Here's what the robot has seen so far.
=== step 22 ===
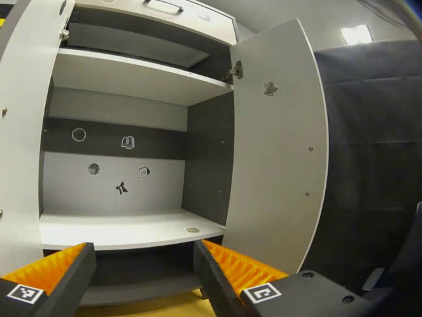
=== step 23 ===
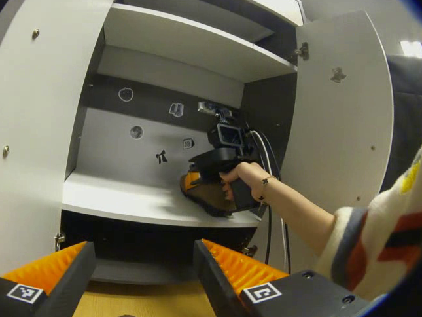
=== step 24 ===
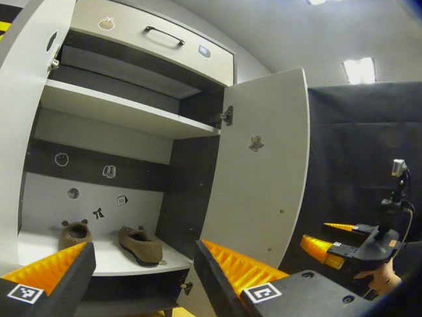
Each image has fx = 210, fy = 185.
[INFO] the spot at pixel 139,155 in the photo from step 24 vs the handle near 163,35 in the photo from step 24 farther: the spot at pixel 139,155 in the photo from step 24
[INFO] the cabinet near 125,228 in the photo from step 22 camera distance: 47.3 centimetres
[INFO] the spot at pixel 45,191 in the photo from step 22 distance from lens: 48.3 centimetres
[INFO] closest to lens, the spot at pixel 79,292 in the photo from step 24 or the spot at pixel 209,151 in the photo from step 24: the spot at pixel 79,292 in the photo from step 24
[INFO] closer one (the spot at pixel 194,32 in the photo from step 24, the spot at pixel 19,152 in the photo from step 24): the spot at pixel 19,152 in the photo from step 24
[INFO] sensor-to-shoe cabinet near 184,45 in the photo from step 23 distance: 48.0 centimetres
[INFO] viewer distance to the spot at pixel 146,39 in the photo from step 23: 45.8 centimetres
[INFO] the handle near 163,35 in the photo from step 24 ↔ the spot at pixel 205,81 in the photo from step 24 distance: 20.0 centimetres
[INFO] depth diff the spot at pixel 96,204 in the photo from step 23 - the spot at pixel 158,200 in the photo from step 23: -13.8 centimetres
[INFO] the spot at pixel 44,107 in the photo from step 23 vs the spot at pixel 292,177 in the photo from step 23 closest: the spot at pixel 44,107 in the photo from step 23
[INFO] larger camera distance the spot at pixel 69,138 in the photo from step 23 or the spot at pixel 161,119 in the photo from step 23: the spot at pixel 161,119 in the photo from step 23
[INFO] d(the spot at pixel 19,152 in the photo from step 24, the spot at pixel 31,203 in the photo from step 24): 38.9 centimetres
